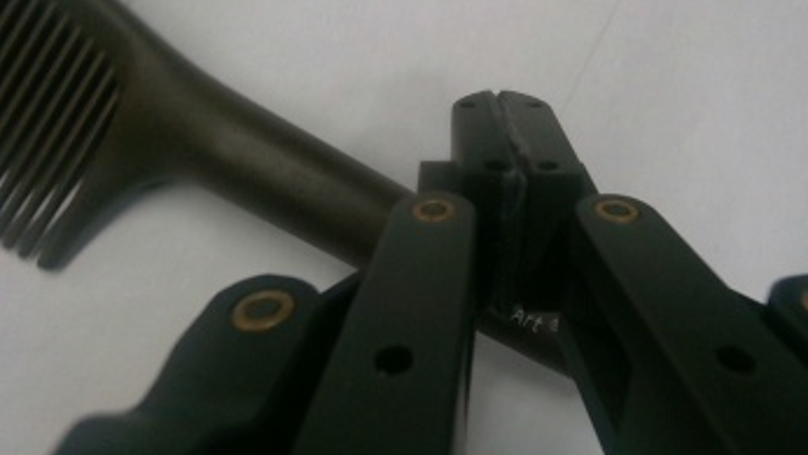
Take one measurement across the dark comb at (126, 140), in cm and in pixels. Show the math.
Real span ≈ 4.6 cm
Endpoints: (40, 265), (184, 58)
Apparent span = √((184 - 40)² + (265 - 58)²) = 252 px
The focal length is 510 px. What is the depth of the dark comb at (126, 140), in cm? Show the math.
Depth = focal length × real span / apparent span = 510 × 4.6 / 252 = 9.3 cm
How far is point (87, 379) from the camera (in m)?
0.09
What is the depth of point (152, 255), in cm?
9.7
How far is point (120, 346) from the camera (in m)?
0.09
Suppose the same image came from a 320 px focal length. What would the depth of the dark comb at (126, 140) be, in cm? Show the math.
Depth = focal length × real span / apparent span = 320 × 4.6 / 252 = 5.8 cm
